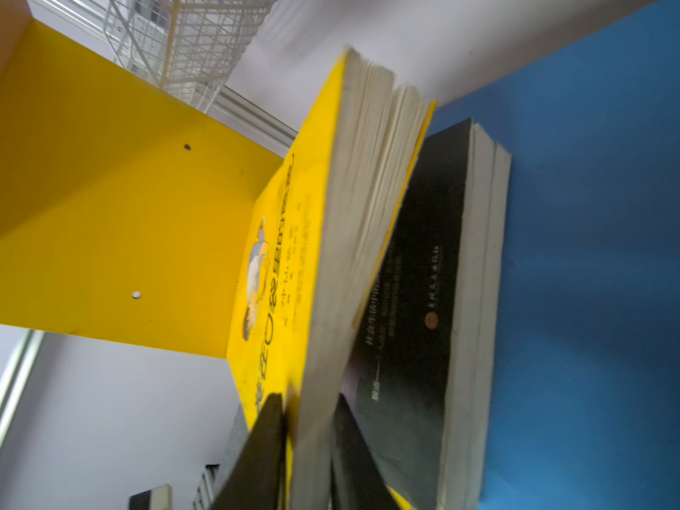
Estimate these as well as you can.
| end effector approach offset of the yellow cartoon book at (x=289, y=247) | 3.3 cm |
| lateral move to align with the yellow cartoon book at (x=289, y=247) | left: 0.4 cm |
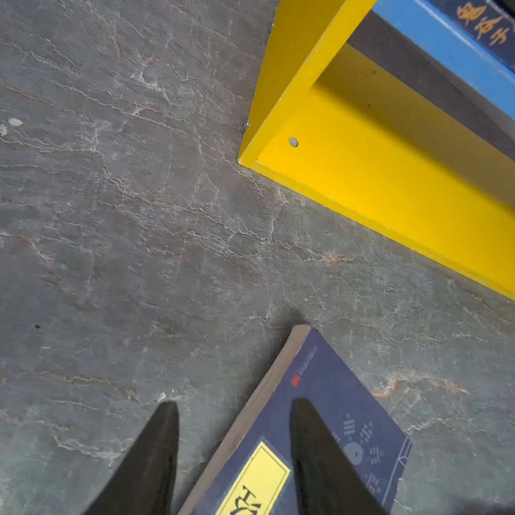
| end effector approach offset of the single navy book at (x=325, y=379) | 8.6 cm |
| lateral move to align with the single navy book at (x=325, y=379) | right: 7.1 cm |
